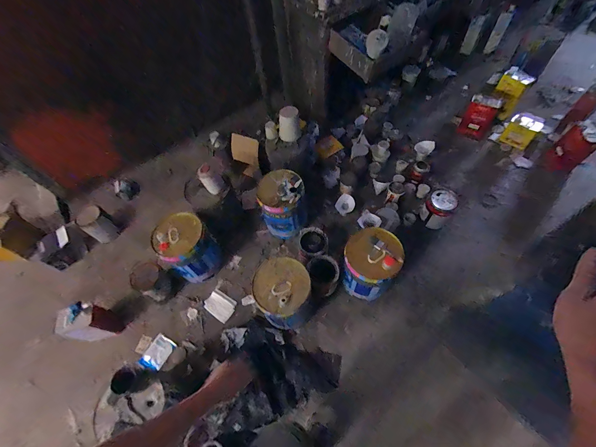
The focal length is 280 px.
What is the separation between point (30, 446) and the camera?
123.3 centimetres

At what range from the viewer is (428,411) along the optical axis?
1.243 metres

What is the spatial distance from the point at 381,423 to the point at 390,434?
5.1 cm

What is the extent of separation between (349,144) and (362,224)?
729mm

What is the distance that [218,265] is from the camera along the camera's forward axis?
5.382 feet

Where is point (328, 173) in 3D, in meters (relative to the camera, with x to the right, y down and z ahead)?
(0.217, -0.353, 1.963)

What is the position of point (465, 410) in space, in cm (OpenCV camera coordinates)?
(70.6, 78.9, 117.7)

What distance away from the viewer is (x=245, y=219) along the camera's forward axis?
1.763 m

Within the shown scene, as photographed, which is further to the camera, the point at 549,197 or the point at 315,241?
the point at 549,197

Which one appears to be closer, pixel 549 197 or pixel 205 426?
pixel 205 426

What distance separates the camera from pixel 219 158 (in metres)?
1.905

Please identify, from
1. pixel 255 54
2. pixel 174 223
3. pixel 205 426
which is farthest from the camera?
pixel 255 54

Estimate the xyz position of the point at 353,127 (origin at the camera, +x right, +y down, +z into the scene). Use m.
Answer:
(0.425, -0.732, 2.122)

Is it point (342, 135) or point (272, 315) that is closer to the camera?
point (272, 315)

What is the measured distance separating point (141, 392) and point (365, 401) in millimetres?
959

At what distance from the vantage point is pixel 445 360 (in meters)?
1.292

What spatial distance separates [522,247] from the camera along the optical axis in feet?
6.214

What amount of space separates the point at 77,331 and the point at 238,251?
892 mm

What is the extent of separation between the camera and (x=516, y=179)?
6.151ft

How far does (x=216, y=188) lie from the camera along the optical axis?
59.83 inches

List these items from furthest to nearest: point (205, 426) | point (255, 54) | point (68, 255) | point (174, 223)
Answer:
1. point (255, 54)
2. point (68, 255)
3. point (174, 223)
4. point (205, 426)

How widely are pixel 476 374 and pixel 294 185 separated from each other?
3.953 ft

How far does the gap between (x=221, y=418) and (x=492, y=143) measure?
7.827ft
